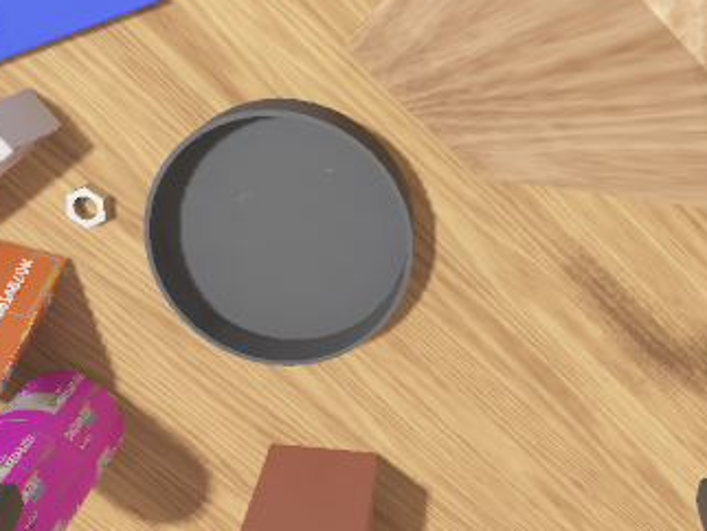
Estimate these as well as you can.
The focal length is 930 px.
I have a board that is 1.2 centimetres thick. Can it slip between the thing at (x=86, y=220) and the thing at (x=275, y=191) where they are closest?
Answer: yep
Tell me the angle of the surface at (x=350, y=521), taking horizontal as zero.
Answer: 90°
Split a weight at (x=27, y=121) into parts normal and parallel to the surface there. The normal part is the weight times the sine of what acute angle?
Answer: 0°
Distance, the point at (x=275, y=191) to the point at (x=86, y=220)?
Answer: 8.4 centimetres
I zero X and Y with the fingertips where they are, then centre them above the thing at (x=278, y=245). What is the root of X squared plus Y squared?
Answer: 8.3 centimetres
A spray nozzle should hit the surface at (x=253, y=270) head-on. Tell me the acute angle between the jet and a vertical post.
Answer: 0°
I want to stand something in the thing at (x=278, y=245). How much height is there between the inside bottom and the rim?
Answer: 2.2 centimetres
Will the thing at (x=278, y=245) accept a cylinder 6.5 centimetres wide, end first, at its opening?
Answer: yep
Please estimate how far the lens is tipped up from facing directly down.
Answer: 22°
